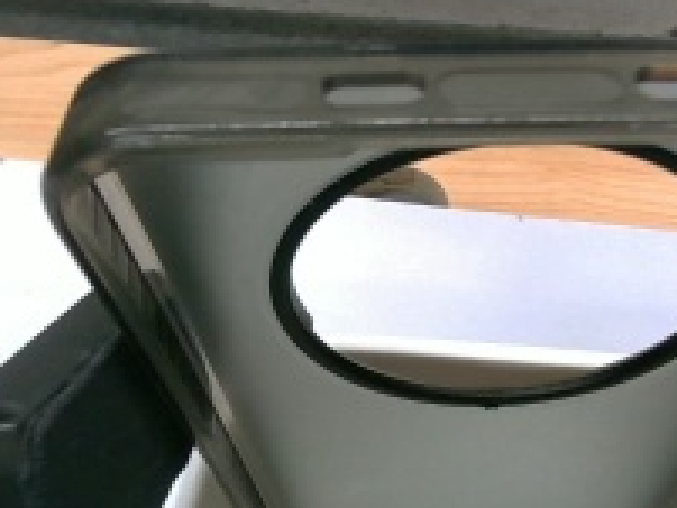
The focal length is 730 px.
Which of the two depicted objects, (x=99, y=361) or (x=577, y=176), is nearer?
(x=99, y=361)

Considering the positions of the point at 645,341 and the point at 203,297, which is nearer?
the point at 203,297

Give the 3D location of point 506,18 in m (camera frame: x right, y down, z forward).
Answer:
(0.315, -0.440, 1.333)

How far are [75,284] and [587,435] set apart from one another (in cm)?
21.1

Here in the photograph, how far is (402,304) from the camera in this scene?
24.3cm

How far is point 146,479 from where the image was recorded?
8.5cm

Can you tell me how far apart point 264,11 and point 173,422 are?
1.405 meters

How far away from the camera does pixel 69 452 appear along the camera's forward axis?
0.071 meters

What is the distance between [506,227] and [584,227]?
2.8cm

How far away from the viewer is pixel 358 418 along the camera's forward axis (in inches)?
3.47

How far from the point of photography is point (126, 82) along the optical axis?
0.056 m

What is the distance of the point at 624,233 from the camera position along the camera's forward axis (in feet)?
0.823

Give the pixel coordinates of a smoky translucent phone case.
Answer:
(483, 506)

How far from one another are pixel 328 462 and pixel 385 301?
0.487 feet

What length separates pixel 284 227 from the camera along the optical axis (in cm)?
6.2

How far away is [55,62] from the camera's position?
0.367 meters

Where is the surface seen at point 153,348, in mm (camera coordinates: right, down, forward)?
(-18, 9, 74)

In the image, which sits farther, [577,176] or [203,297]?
[577,176]
